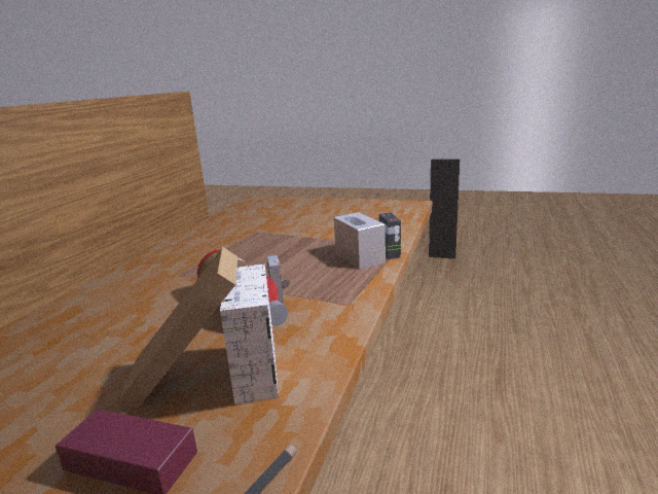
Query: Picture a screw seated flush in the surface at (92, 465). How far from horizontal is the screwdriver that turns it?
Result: 0°.
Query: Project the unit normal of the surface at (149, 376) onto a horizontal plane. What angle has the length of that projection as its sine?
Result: 90°.
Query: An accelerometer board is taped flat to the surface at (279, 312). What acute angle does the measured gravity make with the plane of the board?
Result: 0°.
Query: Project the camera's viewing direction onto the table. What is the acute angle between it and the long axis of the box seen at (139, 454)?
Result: 71°.
